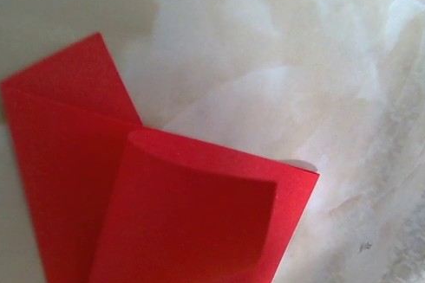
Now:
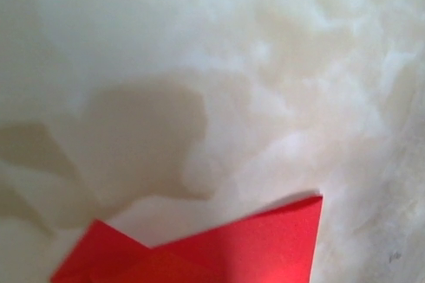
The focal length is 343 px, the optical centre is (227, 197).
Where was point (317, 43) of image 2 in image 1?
out of view
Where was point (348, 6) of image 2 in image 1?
out of view
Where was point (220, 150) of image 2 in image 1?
[176, 60]
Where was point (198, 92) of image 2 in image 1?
out of view
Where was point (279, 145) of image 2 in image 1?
[258, 77]
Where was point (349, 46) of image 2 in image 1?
out of view
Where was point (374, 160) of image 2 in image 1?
[363, 129]
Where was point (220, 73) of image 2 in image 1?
out of view
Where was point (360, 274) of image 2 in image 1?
[329, 262]
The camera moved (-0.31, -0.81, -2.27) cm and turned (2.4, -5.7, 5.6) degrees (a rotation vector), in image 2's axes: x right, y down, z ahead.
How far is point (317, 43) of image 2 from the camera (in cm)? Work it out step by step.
In image 1: out of view, so can't triangulate
Estimated depth ≈ 8.6 cm
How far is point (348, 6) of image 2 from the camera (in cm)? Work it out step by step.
In image 1: out of view, so can't triangulate
Estimated depth ≈ 8.9 cm
